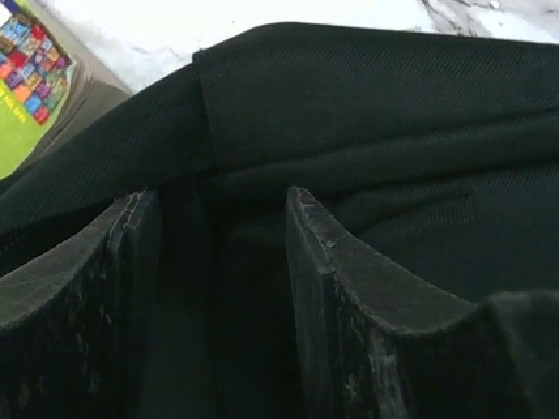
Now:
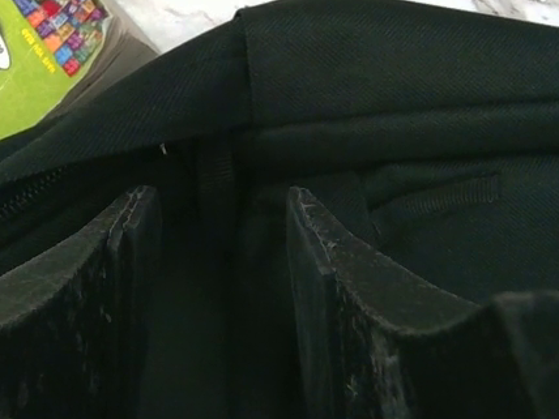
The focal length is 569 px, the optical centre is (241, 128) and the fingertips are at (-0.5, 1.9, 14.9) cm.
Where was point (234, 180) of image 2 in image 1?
[206, 221]
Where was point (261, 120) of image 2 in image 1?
[225, 164]
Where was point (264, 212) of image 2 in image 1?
[240, 248]
